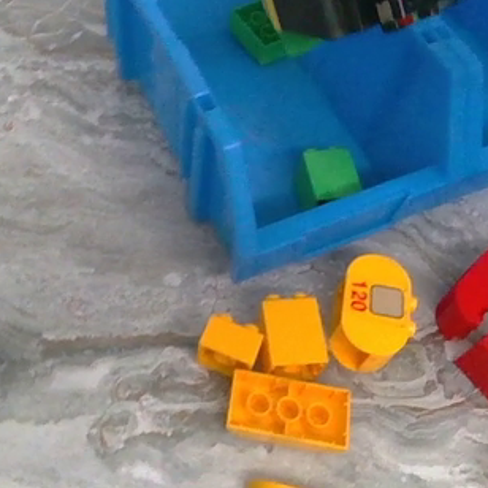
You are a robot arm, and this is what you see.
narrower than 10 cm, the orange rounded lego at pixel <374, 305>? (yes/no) yes
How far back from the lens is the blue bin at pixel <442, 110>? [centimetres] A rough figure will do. 36
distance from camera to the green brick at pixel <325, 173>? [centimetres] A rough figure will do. 40
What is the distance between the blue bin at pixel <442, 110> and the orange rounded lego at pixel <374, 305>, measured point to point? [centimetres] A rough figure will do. 12
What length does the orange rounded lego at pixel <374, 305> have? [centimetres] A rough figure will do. 7
